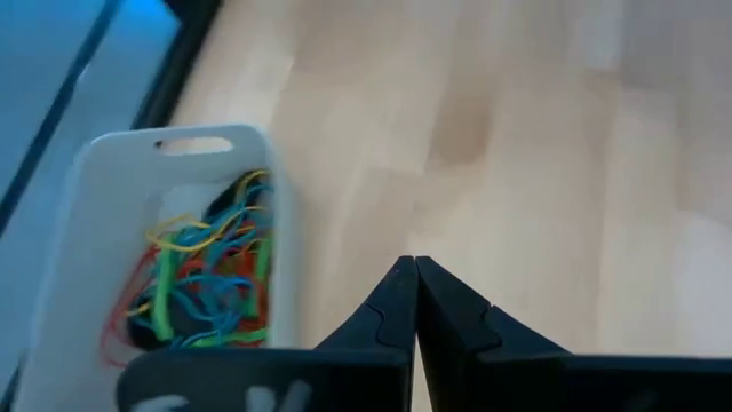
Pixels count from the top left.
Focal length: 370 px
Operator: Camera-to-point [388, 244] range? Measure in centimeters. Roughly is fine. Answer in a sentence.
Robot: The depth is 29cm.
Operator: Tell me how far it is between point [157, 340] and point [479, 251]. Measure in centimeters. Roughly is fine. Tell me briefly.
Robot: About 24cm.
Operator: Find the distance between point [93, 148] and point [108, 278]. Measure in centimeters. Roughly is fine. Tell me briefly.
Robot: Around 9cm, point to point.
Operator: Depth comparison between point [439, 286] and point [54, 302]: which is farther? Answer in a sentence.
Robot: It's point [54, 302].
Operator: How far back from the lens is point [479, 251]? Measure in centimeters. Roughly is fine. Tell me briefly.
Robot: Around 28cm.
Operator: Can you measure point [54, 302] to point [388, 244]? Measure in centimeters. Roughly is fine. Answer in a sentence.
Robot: I get 22cm.
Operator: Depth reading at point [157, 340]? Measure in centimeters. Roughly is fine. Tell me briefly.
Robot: About 26cm.
